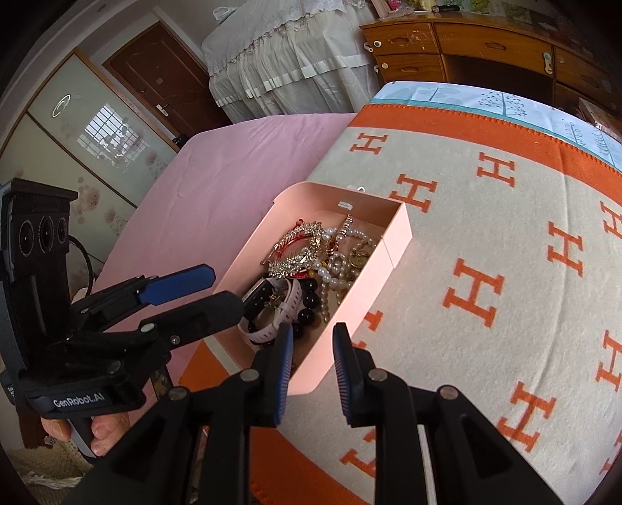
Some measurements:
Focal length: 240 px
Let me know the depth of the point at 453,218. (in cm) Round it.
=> About 19 cm from the camera.
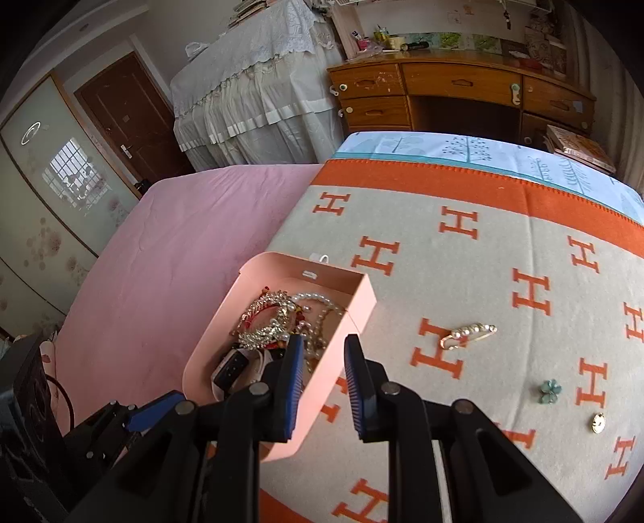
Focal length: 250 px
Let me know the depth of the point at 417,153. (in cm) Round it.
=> About 35 cm from the camera.
